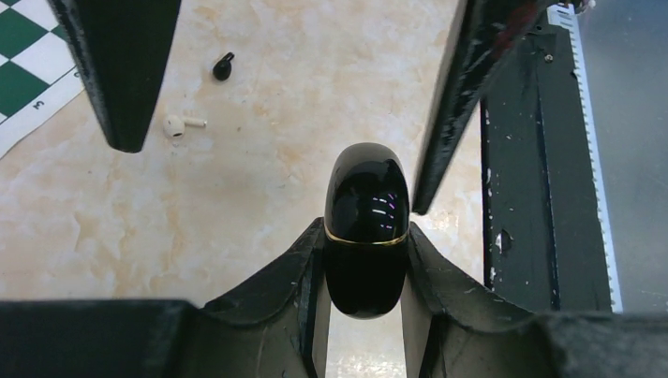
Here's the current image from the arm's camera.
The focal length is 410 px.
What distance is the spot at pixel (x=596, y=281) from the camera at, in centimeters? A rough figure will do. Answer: 34 cm.
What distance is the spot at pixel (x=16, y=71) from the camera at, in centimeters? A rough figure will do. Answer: Somewhere near 32 cm.
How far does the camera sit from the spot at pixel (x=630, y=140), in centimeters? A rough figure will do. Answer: Somewhere near 41 cm.
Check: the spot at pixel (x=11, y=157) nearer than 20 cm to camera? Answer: No
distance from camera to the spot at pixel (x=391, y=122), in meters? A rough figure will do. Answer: It's 0.37 m away.
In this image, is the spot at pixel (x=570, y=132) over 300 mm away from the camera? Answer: Yes
